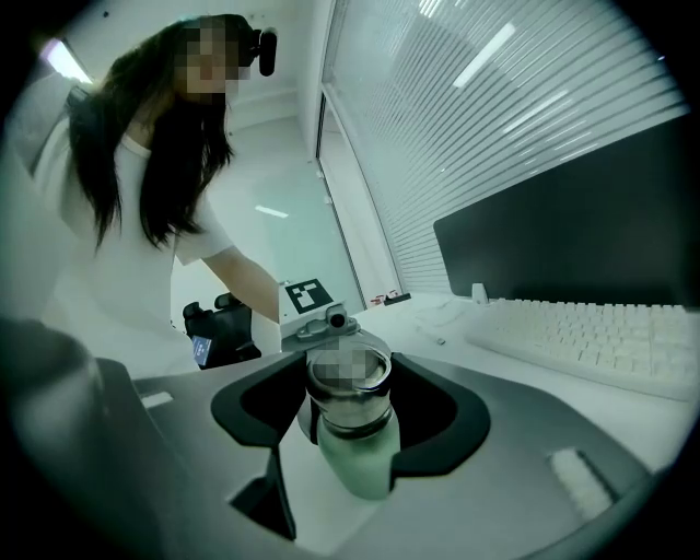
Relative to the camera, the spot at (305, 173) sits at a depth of 66 in.
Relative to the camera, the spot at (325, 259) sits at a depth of 66 in.
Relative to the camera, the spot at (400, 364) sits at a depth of 3 in.
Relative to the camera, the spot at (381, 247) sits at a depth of 78 in.
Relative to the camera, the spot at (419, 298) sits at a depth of 24 in.
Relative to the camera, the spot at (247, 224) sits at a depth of 64 in.
